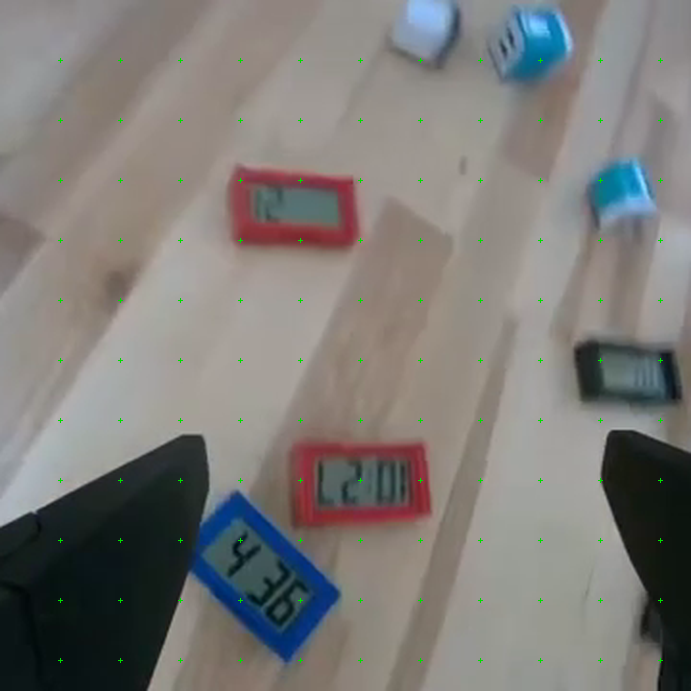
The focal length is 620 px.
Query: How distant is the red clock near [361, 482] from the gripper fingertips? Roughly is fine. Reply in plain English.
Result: Around 7 in, I'd say.
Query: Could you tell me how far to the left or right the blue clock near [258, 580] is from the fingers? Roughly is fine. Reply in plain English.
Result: About 2 in left, I think.
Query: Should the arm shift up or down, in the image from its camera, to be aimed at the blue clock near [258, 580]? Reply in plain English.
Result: Looks like down.
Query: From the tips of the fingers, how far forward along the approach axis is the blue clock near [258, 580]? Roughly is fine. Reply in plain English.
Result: The blue clock near [258, 580]: 4 in.
